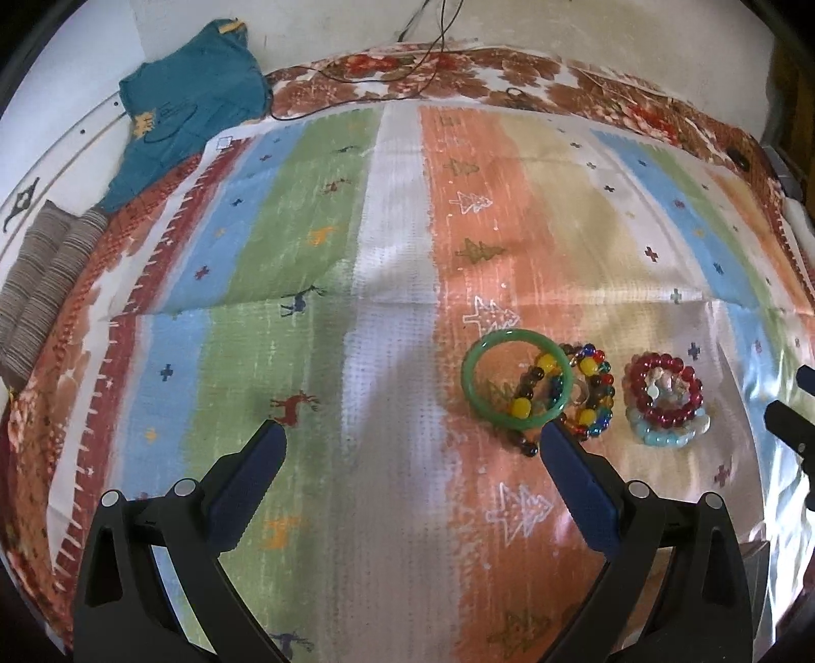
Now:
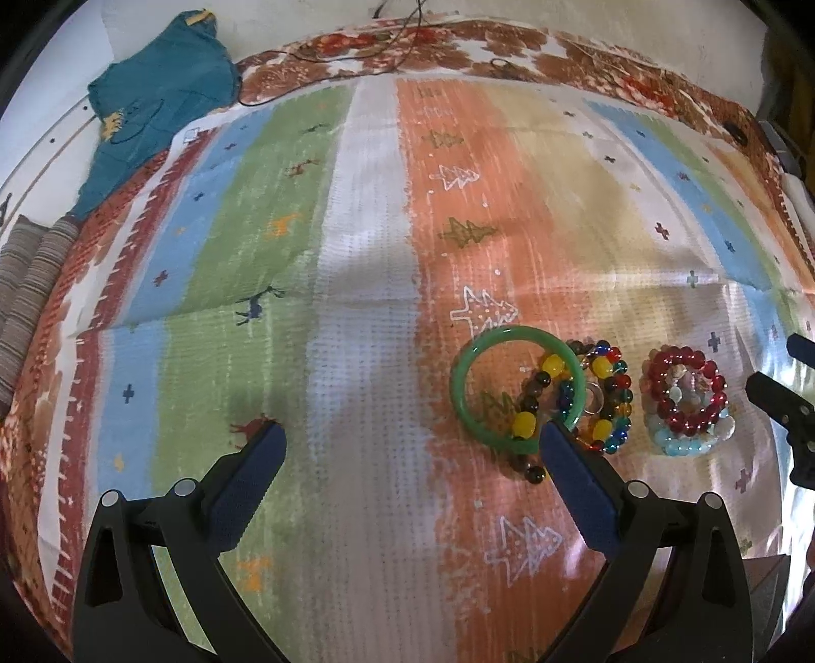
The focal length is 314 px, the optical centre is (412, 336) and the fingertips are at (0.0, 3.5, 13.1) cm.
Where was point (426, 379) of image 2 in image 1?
[442, 368]
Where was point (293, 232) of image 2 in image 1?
[330, 242]
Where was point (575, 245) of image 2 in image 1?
[571, 264]
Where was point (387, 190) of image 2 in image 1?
[413, 212]
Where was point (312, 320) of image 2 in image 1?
[349, 315]
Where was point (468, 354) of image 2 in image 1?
[477, 350]
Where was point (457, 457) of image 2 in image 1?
[465, 431]
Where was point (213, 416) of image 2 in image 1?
[254, 392]
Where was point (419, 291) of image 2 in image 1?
[438, 298]
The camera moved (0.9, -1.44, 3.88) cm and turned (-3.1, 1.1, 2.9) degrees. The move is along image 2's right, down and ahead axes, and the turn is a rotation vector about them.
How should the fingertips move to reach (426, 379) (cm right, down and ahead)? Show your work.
Match in image 1: (442, 368)
Lens distortion: small
Corrected for the turn = (442, 368) rotated by (3.1, -1.1, -2.9) degrees = (437, 349)
Shift in y = 349 − 379 = -30 px
Pixels from centre = 349 − 336 = 13 px
Depth = (focal length × move down − pixels from centre × move ahead) ÷ shift = (314 × (-1.44) − 13 × 3.88) ÷ (-30) = (-452.16 − 50.44) ÷ (-30) = -502.6 ÷ (-30) = 16.8 cm
Right of the camera = (x − centre x) × depth ÷ focal length = (426 − 412) × 16.8 ÷ 314 = 0.7 cm
Down from the camera = (y − centre y) × depth ÷ focal length = (379 − 336) × 16.8 ÷ 314 = 2.3 cm
Offset = (right, down, depth) − fingertips = (0.7, 2.3, 16.8) − (0.0, 3.5, 13.1) = (0.7, -1.2, 3.7) cm
Would the fingertips close on that exact spot? no
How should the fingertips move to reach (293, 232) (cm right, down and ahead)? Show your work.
Match in image 1: (330, 242)
Lens distortion: too large to triangulate
Depth by eye ≈ 21.6 cm
Right of the camera ≈ -9.1 cm
Down from the camera ≈ -7.9 cm
Offset = (right, down, depth) − fingertips = (-9.1, -7.9, 21.6) − (0.0, 3.5, 13.1) = (-9.1, -11.4, 8.5) cm
Would the fingertips close on that exact spot? no
